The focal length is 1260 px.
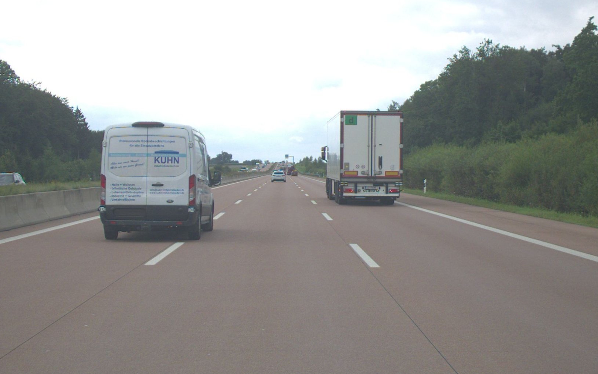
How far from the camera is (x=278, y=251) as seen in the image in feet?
74.5

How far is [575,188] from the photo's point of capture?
2137 inches

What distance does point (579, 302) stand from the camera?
14.4 m

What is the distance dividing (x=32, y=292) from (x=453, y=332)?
5.68 meters

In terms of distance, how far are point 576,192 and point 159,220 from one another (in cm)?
3328

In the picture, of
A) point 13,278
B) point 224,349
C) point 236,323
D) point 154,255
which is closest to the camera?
point 224,349

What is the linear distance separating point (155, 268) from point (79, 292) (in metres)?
3.55

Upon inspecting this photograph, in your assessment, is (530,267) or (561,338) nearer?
(561,338)

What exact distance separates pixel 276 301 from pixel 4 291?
136 inches

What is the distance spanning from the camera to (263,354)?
10.3 metres

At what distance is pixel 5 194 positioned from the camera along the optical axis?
3044 cm

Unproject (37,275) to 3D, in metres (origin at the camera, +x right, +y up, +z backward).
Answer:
(-3.62, -1.23, -17.40)

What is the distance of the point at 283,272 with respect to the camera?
715 inches

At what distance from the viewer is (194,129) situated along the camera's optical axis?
23.7 meters

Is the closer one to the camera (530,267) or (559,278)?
(559,278)

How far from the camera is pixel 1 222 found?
28952 millimetres

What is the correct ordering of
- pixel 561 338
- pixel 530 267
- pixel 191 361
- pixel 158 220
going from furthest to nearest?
1. pixel 158 220
2. pixel 530 267
3. pixel 561 338
4. pixel 191 361

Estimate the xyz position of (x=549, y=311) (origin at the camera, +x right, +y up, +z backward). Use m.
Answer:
(2.70, -1.34, -13.56)

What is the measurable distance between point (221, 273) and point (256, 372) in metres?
8.71

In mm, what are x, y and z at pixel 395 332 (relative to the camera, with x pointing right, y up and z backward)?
(899, -1341, -11657)

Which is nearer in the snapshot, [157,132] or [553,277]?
[553,277]

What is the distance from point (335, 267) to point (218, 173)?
30.5 feet

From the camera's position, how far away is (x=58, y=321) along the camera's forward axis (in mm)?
12415
